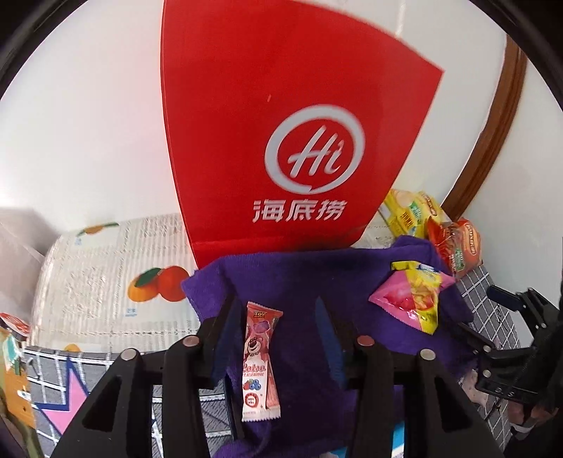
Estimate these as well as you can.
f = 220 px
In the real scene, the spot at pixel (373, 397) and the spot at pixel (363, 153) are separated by 17.8 cm, point to point.
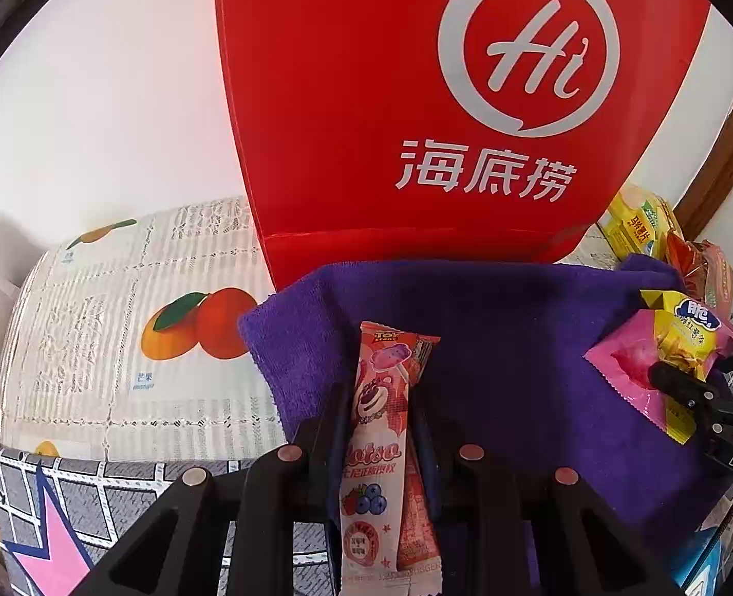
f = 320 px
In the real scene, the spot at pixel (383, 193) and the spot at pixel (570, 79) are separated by 10.1 cm, point to point.
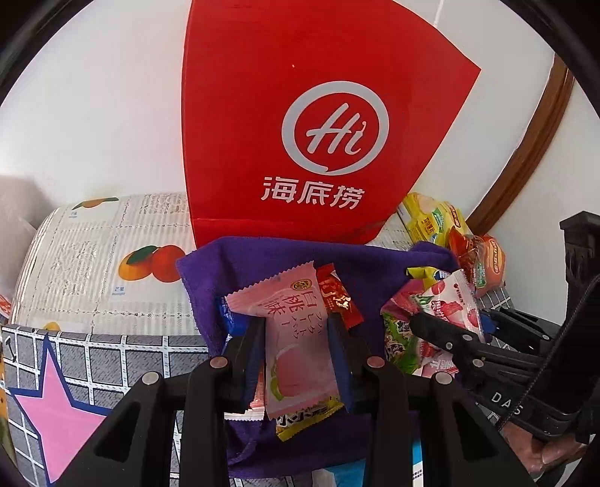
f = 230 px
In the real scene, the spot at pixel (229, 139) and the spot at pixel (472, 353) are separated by 20.9 cm, point to point.
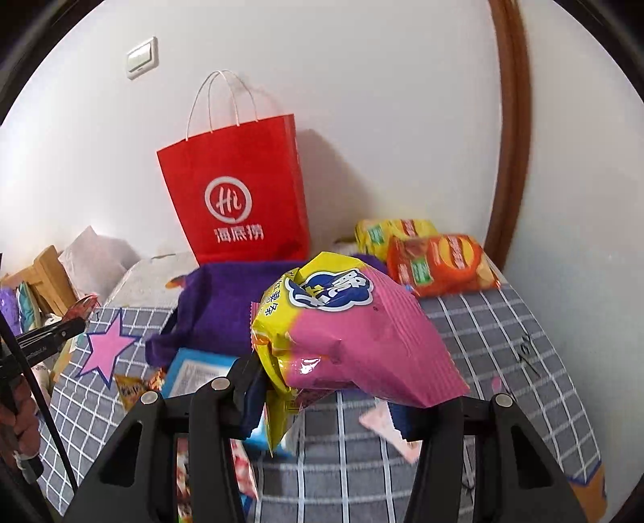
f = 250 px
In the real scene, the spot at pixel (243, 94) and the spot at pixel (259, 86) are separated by 3.5 cm, point to point.
